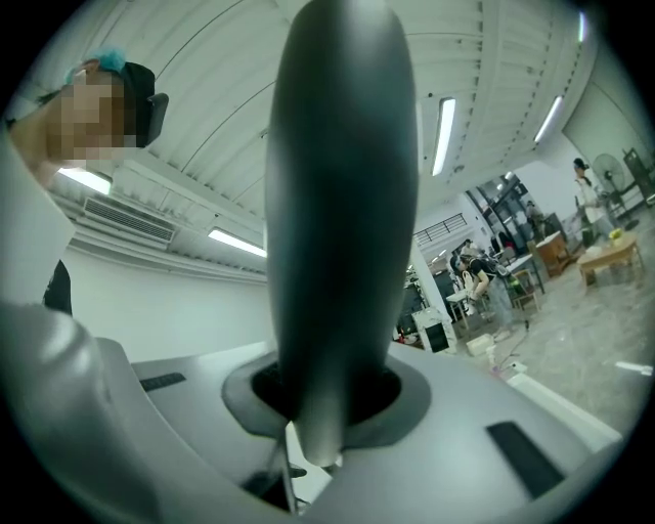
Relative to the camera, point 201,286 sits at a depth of 2.37 m.
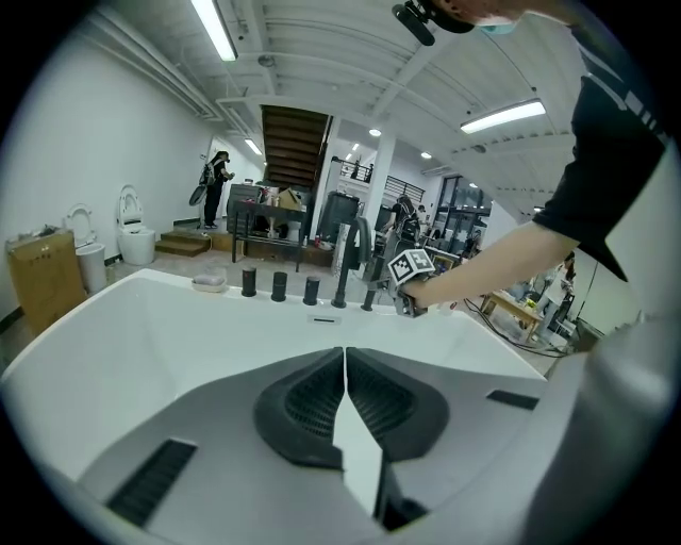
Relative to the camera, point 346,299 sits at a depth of 1.82 m.
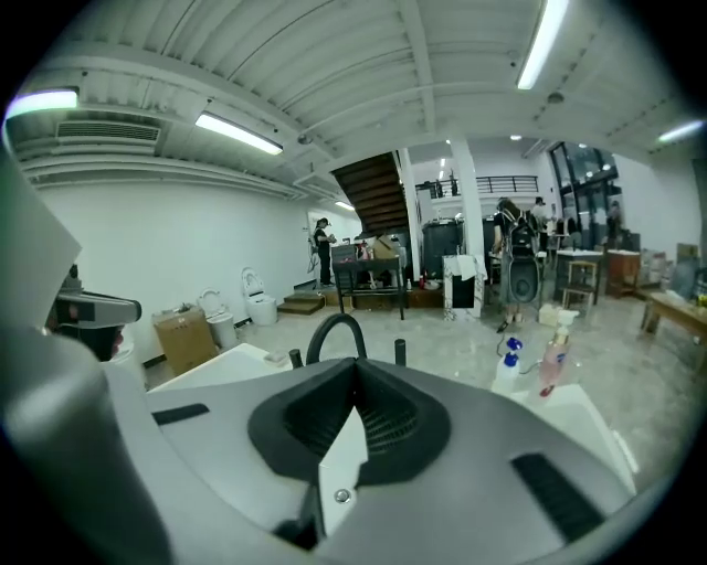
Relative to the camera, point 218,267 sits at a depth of 2.23 m.
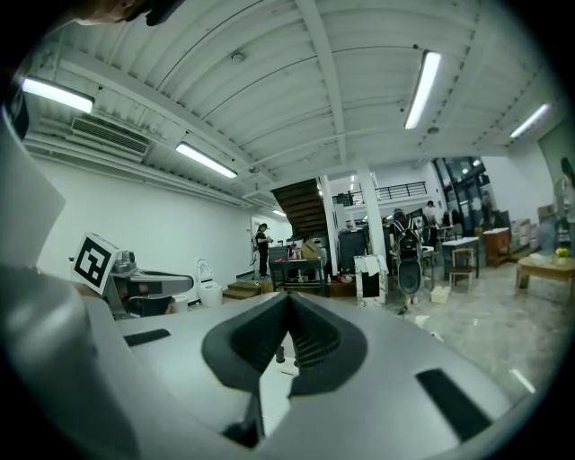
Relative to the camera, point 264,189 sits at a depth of 3.31 m.
